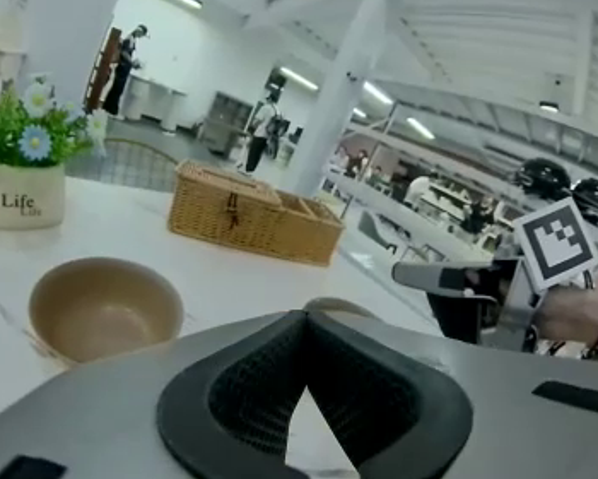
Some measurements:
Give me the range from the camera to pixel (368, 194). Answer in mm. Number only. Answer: 2004
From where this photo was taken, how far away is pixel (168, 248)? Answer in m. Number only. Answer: 0.347
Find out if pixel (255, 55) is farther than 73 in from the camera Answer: yes
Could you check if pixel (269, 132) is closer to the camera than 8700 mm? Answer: yes
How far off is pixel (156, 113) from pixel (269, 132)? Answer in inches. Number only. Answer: 76.5
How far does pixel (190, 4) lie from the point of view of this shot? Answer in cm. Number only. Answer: 281.8
